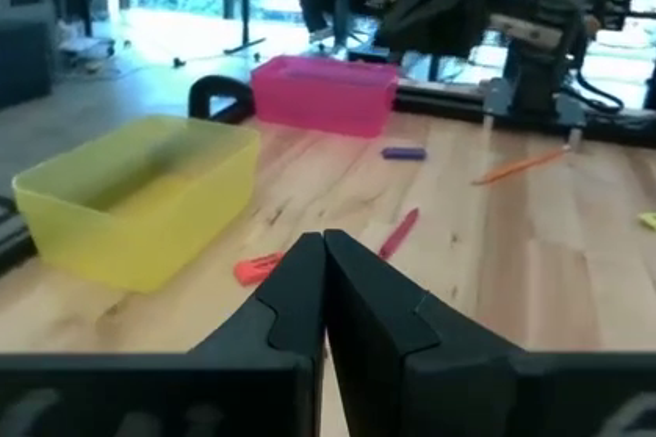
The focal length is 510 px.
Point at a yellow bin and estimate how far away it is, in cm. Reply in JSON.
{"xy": [130, 201], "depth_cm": 47.4}
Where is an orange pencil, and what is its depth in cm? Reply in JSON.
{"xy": [537, 160], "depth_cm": 59.0}
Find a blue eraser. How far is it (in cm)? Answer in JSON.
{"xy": [395, 152], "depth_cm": 59.3}
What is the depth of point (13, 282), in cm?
36.7
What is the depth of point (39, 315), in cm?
33.6
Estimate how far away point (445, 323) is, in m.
0.065
